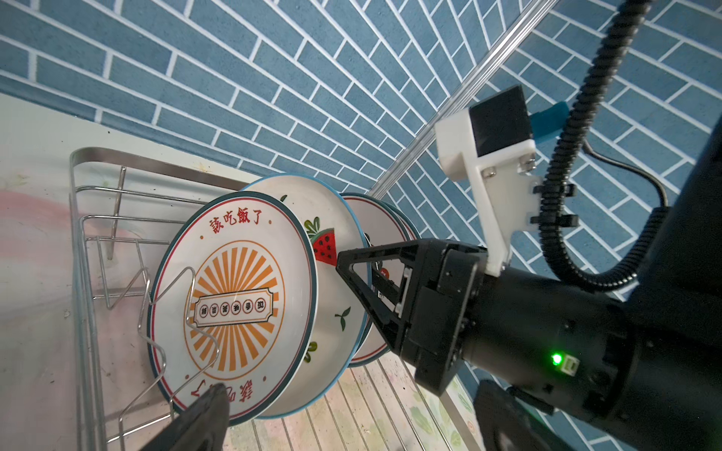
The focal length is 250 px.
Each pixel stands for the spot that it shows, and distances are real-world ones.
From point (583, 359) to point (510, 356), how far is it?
26 mm

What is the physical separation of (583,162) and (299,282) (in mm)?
642

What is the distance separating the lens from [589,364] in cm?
10.1

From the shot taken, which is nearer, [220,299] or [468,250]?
[468,250]

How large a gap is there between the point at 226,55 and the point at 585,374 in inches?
20.63

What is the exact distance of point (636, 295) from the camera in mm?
99

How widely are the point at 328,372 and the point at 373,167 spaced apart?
2.137ft

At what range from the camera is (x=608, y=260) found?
1.604 feet

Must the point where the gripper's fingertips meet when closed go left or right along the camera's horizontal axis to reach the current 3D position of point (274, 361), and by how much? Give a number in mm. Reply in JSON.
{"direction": "left", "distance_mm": 58}

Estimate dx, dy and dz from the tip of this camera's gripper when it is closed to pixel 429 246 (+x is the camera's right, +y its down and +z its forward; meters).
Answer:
(0.042, -0.050, 0.040)

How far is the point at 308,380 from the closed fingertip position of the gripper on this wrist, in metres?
0.122

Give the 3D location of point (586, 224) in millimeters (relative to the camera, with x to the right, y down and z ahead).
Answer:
(479, -42, 513)

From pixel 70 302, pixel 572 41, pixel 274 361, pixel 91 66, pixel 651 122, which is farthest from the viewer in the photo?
pixel 572 41

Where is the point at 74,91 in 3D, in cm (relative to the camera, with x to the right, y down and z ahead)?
(-37.9, -20.1, 34.8)

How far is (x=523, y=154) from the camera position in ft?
0.416

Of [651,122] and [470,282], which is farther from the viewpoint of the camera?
[651,122]

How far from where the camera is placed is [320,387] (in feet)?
0.637

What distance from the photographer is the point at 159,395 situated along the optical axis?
0.229 meters

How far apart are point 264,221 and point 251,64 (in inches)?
13.09

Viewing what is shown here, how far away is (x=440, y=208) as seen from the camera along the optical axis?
2.334 ft

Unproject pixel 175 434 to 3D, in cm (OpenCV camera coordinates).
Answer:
(-4.7, 4.7, 6.7)

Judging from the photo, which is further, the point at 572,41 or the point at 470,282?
the point at 572,41

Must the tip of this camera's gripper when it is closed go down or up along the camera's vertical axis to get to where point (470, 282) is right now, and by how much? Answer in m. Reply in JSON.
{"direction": "up", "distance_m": 0.036}

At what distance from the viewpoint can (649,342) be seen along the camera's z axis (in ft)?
0.309

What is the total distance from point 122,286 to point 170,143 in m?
0.297

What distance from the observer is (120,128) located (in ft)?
1.321

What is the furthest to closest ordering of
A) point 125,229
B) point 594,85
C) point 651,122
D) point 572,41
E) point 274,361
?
point 572,41, point 651,122, point 125,229, point 274,361, point 594,85
